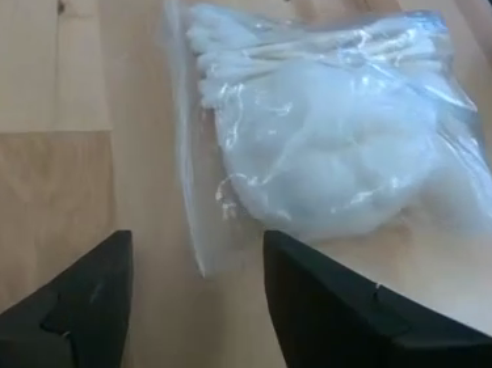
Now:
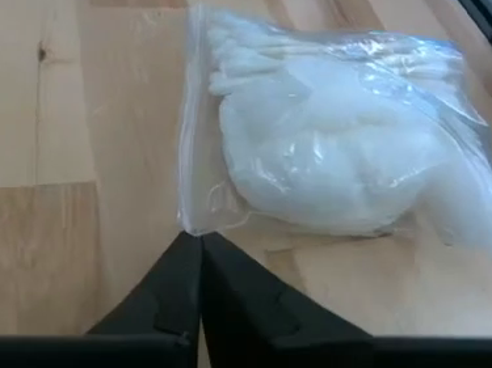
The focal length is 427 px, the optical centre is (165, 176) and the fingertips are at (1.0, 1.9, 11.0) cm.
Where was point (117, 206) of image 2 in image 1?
[130, 155]
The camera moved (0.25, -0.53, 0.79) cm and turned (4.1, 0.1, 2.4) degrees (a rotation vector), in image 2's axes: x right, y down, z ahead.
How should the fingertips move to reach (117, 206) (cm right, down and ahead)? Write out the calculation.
Same point in image 1: (130, 155)
Lens distortion: small
With the camera's turn undone = (130, 155) rotated by (-4.1, -0.1, -2.4) degrees = (129, 187)
Parallax in y = 187 - 206 = -19 px
Pixels from centre = 187 - 176 = 11 px
Depth = (focal length * move down - pixels from centre * move ahead) / parallax = (427 * (-0.53) - 11 * 0.79) / (-19) = (-226.31 - 8.69) / (-19) = -235 / (-19) = 12.4 cm
Right of the camera = (x - centre x) * depth / focal length = (117 - 165) * 12.4 / 427 = -1.4 cm
Down from the camera = (y - centre y) * depth / focal length = (206 - 176) * 12.4 / 427 = 0.9 cm
Offset = (right, down, depth) - fingertips = (-1.4, 0.9, 12.4) - (1.0, 1.9, 11.0) = (-2.4, -1.0, 1.4) cm
Between the fingers? no
